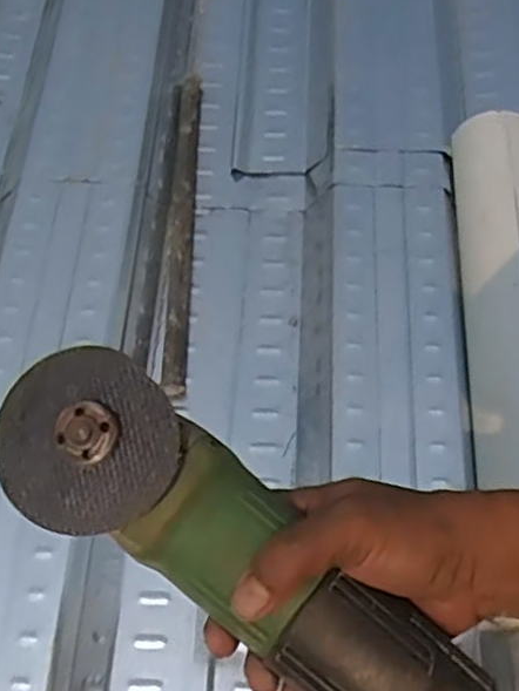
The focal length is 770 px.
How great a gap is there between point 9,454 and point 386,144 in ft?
1.99

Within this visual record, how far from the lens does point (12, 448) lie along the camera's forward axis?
35.8 centimetres

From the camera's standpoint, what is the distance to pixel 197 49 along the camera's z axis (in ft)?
3.24

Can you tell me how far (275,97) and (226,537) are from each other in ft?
2.25

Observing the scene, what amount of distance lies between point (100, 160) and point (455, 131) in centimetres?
39.1

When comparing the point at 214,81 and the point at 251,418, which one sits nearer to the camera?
the point at 251,418

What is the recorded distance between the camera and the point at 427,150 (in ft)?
2.72

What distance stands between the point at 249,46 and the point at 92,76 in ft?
0.66

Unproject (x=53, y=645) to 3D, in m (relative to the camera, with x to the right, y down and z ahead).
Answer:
(-0.162, 0.237, 0.633)

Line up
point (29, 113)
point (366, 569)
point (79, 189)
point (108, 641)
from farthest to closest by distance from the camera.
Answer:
point (29, 113) → point (79, 189) → point (108, 641) → point (366, 569)

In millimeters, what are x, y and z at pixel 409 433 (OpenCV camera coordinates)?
(133, 78, 681)

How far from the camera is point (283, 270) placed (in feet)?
2.71

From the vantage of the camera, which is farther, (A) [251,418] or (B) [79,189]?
(B) [79,189]

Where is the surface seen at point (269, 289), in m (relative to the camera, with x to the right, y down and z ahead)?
(0.011, -0.060, 0.814)

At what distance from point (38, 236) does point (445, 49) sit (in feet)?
1.75

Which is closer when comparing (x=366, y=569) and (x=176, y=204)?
(x=366, y=569)

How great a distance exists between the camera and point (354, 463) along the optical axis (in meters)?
0.68

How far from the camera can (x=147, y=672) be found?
65.0 cm

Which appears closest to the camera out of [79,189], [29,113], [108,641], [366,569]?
[366,569]

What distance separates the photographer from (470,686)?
33.6 centimetres

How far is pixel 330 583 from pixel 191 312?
0.49 metres

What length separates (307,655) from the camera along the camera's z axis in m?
0.34

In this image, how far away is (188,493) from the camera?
14.05 inches
